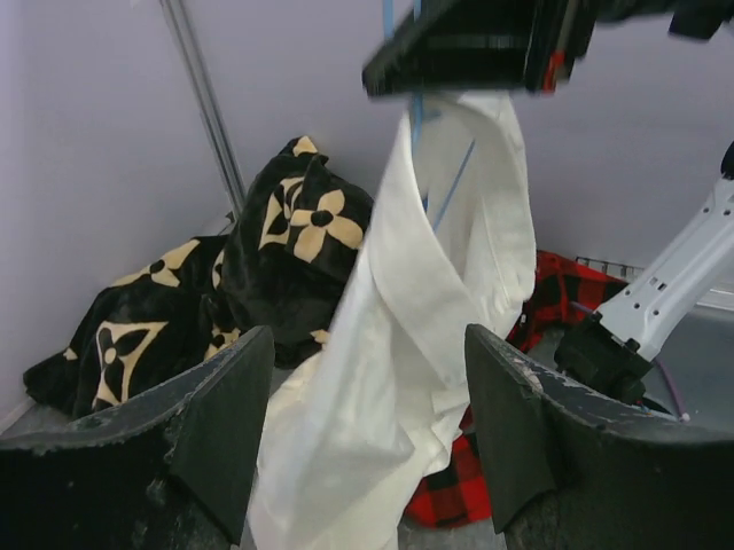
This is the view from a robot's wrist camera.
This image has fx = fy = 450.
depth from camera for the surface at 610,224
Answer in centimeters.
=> 73.9 cm
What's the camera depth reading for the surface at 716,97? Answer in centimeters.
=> 57.9 cm
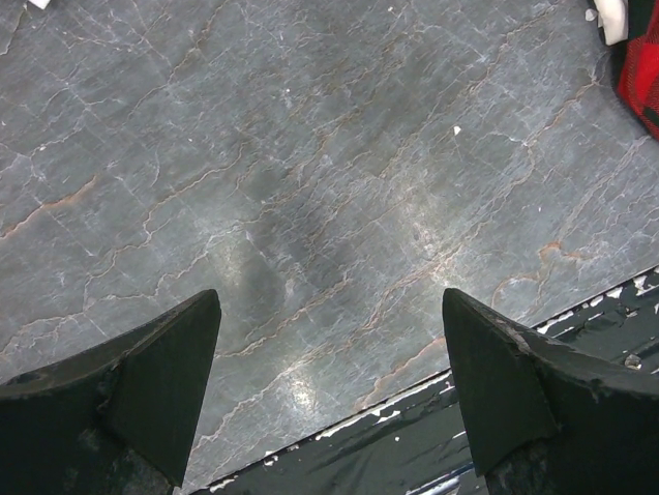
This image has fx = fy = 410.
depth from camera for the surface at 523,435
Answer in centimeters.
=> 8.5 cm
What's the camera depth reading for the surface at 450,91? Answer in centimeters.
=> 21.9 cm
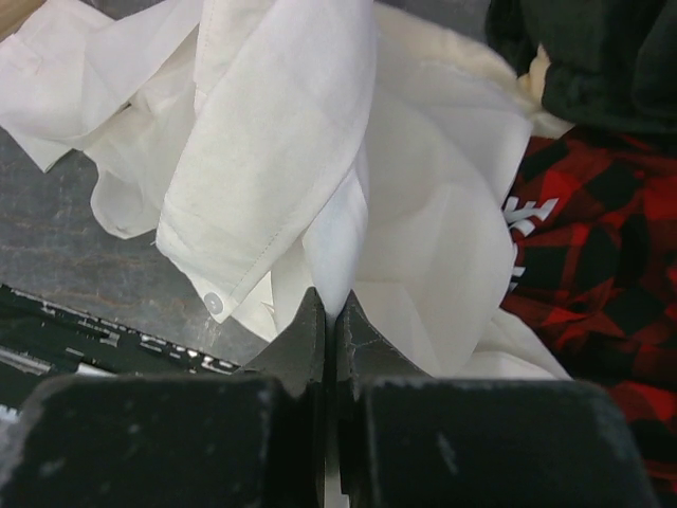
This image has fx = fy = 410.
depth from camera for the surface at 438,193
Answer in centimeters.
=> 28.3 cm
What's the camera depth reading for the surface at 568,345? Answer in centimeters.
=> 31.9 cm
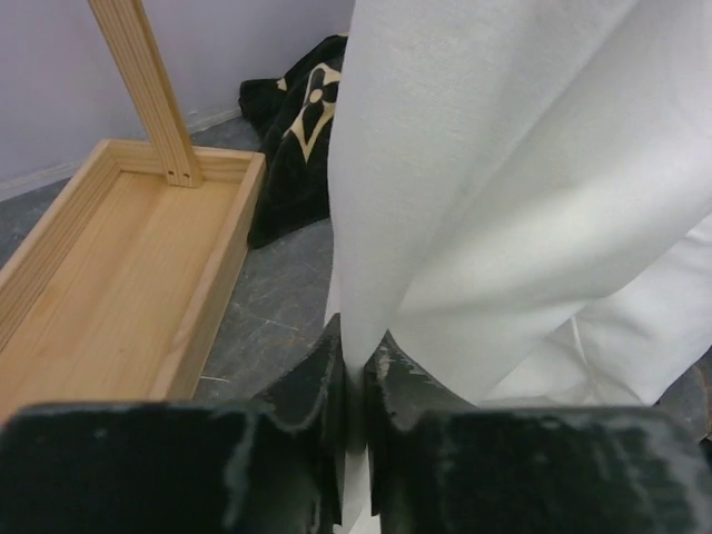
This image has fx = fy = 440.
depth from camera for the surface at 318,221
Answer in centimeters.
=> 56.9 cm
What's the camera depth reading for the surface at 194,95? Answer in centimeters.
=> 64.8 cm
